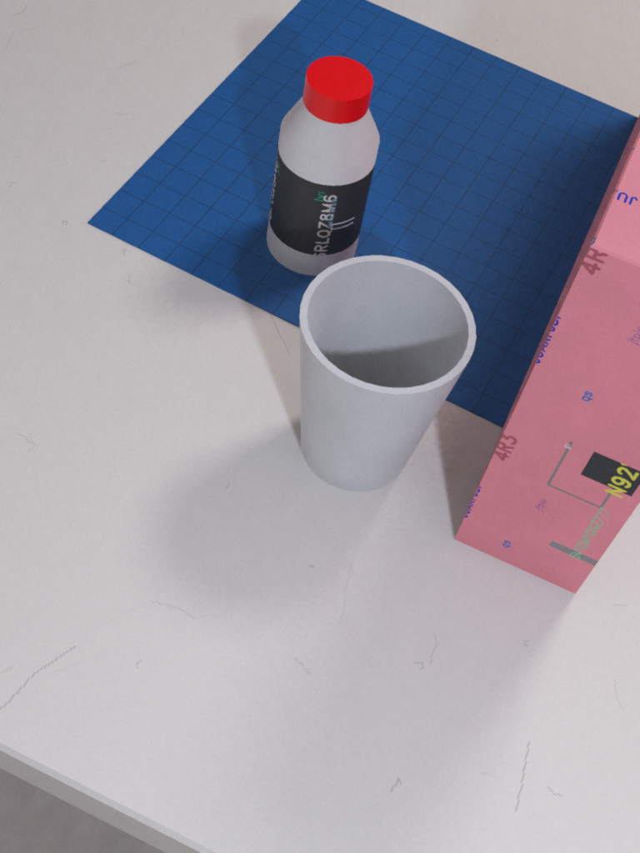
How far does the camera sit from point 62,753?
425 millimetres

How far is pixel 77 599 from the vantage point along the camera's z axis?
1.510ft

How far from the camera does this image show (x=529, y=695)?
461 mm

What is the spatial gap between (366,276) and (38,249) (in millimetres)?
185

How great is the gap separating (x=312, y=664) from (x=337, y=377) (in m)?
0.118

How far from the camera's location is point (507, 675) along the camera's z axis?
1.526 feet

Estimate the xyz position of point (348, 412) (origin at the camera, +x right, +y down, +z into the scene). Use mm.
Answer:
(11, -5, 447)

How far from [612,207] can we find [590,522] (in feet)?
0.464

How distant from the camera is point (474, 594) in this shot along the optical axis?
48.4 centimetres

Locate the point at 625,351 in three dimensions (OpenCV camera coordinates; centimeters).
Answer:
(10.0, -2.5, 37.2)

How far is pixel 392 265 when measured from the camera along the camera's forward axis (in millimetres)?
467

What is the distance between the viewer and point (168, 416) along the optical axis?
1.693 feet

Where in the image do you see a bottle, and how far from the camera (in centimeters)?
(323,168), 51.5 centimeters

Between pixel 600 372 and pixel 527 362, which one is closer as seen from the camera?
pixel 600 372

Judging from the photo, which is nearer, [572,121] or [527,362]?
[527,362]

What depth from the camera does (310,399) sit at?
0.463 m

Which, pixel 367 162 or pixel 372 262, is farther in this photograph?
pixel 367 162

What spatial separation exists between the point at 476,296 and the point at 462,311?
12.8 centimetres
